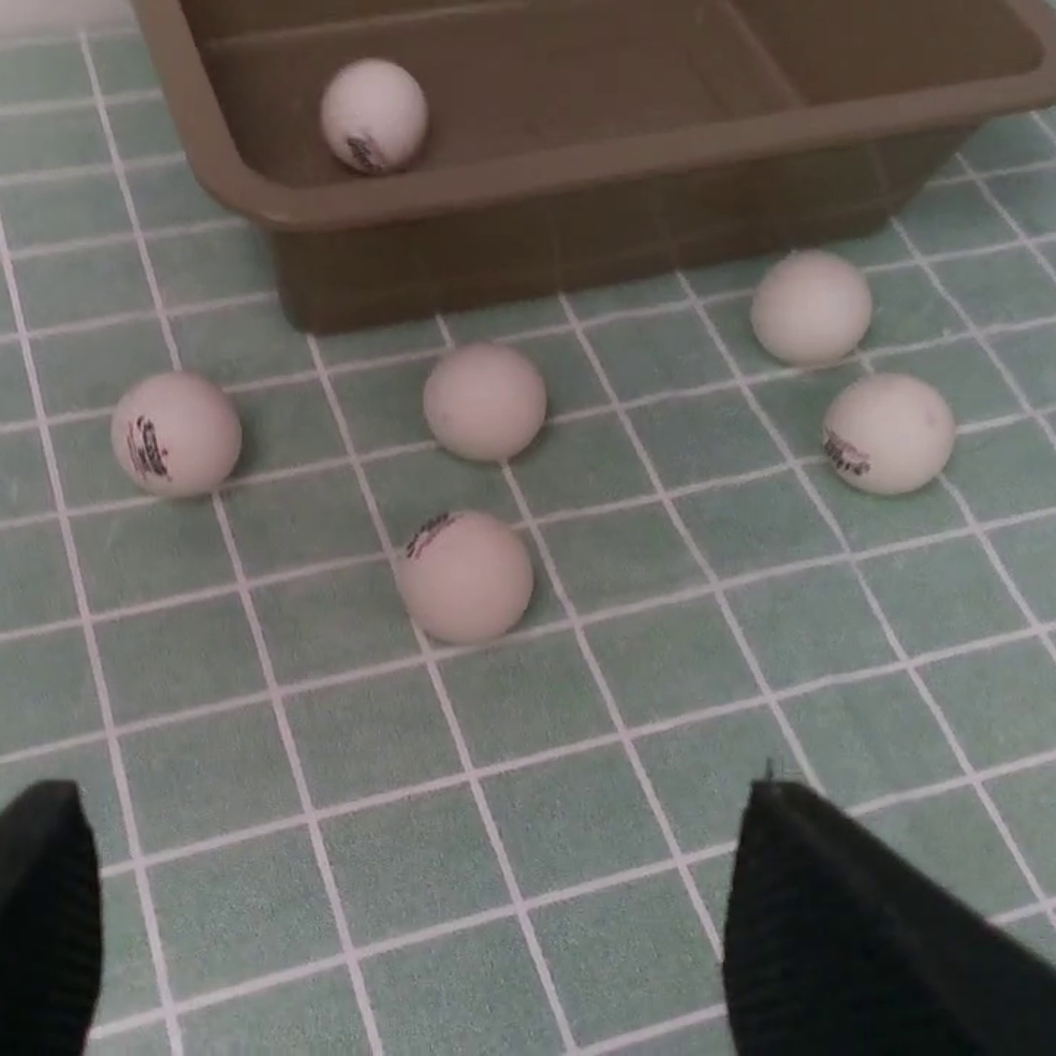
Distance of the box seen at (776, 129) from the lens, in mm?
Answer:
409
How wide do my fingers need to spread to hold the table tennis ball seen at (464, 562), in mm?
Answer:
39
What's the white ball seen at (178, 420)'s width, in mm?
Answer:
39
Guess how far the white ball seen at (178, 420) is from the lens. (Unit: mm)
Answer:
395
